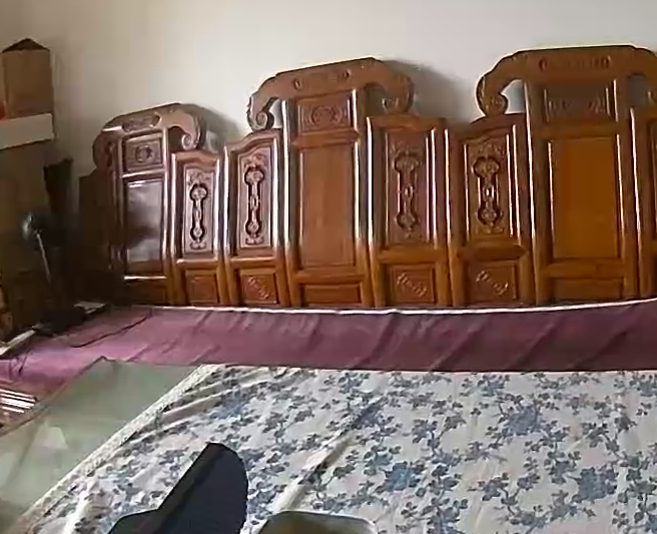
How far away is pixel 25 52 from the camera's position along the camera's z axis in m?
2.13

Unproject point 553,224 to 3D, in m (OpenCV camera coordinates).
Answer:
(0.564, -0.109, 1.482)

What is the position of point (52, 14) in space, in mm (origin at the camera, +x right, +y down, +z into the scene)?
(-1184, -990, 2193)

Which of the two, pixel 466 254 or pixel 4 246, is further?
pixel 4 246

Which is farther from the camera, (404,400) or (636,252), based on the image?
(636,252)

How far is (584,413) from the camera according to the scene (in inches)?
30.23

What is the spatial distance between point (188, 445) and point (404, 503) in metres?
0.37

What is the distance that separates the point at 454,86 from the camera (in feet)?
5.30

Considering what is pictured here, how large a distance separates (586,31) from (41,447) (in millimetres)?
1542

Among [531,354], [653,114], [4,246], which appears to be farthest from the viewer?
[4,246]

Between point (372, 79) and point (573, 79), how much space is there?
21.75 inches

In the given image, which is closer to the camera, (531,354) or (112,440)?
(112,440)

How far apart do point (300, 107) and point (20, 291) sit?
3.721ft

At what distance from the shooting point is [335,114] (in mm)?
1731

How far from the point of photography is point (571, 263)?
1.46 m

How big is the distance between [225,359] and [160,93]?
104.1 cm

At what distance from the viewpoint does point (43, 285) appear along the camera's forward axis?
2011 mm

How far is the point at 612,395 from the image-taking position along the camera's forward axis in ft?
2.61

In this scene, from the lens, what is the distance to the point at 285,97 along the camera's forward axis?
70.57 inches

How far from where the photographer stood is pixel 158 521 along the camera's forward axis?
9.5cm

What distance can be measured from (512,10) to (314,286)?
3.094 feet

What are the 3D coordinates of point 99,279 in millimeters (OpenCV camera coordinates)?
(-858, 39, 2181)

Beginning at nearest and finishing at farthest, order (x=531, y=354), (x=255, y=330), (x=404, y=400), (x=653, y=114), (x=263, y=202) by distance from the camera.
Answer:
(x=404, y=400) < (x=531, y=354) < (x=653, y=114) < (x=255, y=330) < (x=263, y=202)
